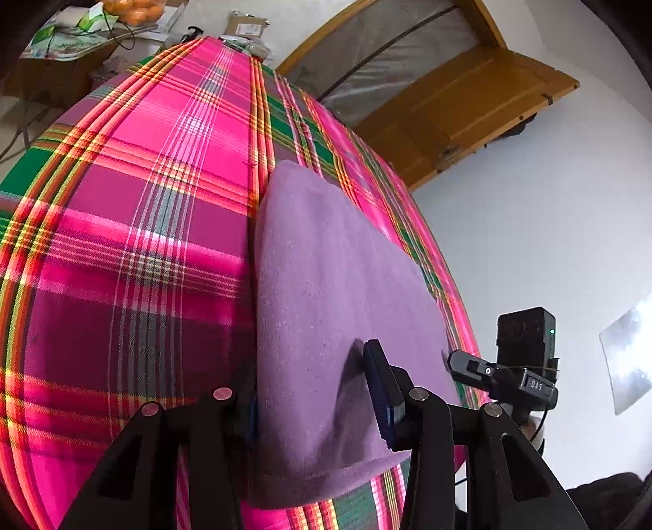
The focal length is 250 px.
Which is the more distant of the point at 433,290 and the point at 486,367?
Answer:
point at 433,290
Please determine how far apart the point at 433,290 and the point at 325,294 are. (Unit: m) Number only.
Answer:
0.334
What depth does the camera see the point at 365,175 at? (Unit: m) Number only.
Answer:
0.438
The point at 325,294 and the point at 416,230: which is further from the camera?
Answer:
point at 416,230
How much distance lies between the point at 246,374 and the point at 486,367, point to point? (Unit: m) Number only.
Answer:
0.195
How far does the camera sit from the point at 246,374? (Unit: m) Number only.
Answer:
0.086
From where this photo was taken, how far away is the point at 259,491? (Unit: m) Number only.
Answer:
0.070
